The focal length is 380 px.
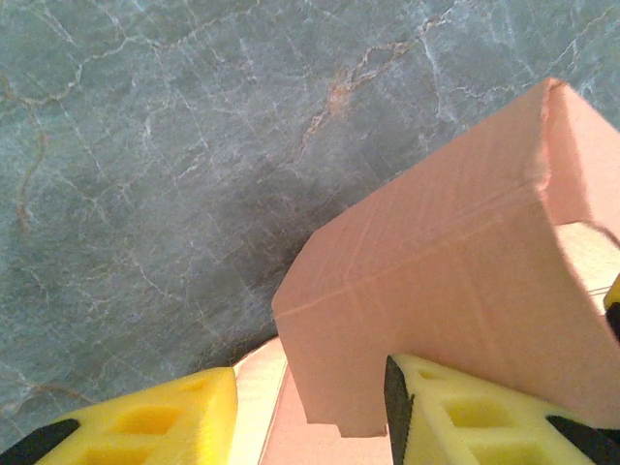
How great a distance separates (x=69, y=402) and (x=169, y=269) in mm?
53

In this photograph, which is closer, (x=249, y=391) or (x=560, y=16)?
(x=249, y=391)

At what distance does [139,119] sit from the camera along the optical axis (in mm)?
129

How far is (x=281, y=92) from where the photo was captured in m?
0.154

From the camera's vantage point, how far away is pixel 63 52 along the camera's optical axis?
4.64 inches

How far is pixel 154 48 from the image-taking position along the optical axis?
0.427ft

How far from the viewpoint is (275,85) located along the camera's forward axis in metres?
0.152

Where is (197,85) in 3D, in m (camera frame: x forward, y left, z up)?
(0.138, 0.039, 0.054)

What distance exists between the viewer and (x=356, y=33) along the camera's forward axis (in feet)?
0.555

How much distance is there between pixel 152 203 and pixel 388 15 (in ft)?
0.452

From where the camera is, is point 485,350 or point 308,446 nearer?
point 485,350

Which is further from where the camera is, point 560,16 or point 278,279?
point 560,16

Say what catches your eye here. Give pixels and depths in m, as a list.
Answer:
- paper box (455,282): 0.076 m

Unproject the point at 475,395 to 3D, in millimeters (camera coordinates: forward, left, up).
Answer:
(69, -31, -29)

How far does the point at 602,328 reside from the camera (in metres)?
0.061

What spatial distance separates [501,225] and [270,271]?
102mm

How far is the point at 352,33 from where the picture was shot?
0.552 ft

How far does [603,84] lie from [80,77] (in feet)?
1.079
